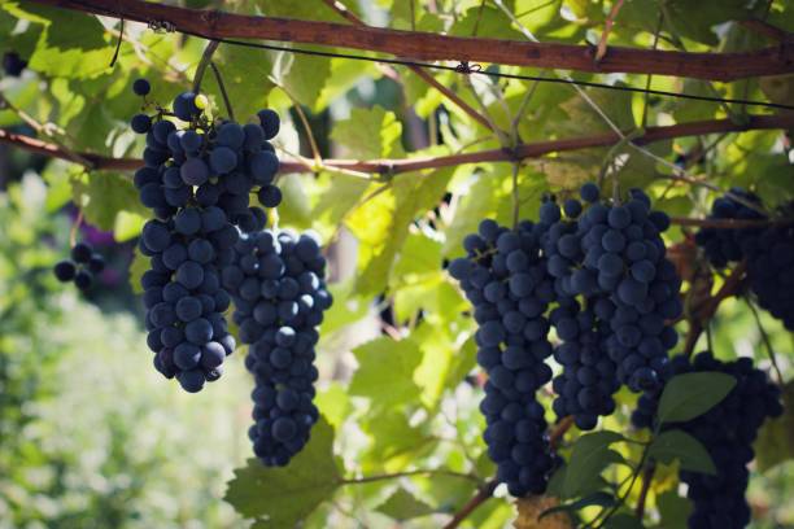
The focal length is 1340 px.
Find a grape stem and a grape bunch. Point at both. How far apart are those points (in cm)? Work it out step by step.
Grape stem: pixel (766, 342), depth ≈ 109.1 cm
Grape bunch: pixel (196, 224), depth ≈ 79.9 cm
Offset in the image plane ≈ 42.9 cm
Depth offset = 109.1 − 79.9 = 29.2 cm
Straight-line distance = √(offset in the image plane² + depth offset²) = √(42.9² + 29.2²) = 51.9 cm
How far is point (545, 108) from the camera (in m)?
1.09
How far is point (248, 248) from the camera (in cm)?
96.3
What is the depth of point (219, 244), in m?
0.82
